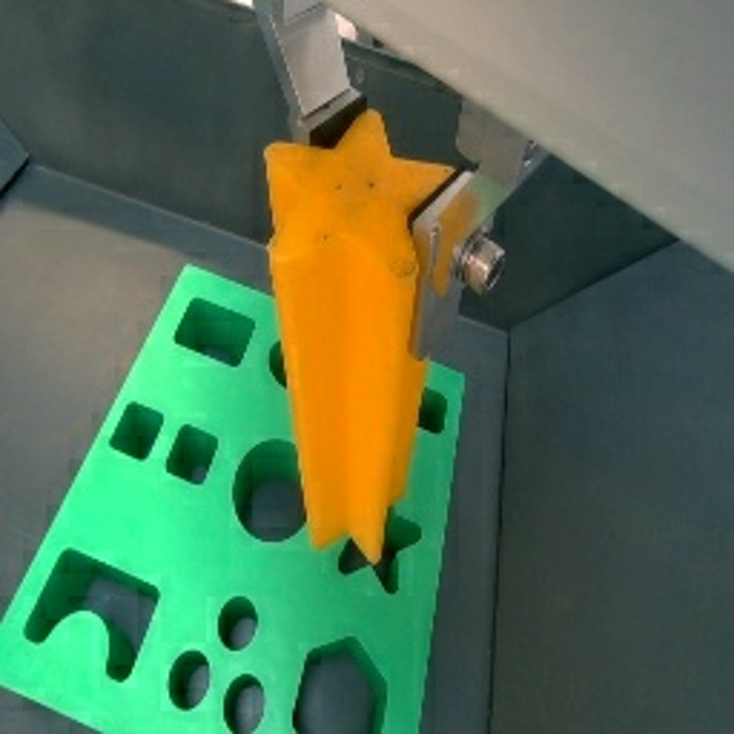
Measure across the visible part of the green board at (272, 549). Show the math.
True size ≈ 22.7 cm
Edge pixels: (81, 472), (432, 614)
Size in the image = √((432 - 81)² + (614 - 472)²) = 379 px
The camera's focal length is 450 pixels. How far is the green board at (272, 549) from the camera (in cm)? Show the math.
Depth = focal length · true size / size in the image = 450 · 22.7 / 379 = 27.0 cm
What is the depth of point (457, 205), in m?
0.110
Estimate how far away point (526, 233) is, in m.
0.381
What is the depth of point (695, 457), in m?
0.273
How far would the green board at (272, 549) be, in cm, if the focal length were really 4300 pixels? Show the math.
Depth = focal length · true size / size in the image = 4300 · 22.7 / 379 = 257.5 cm
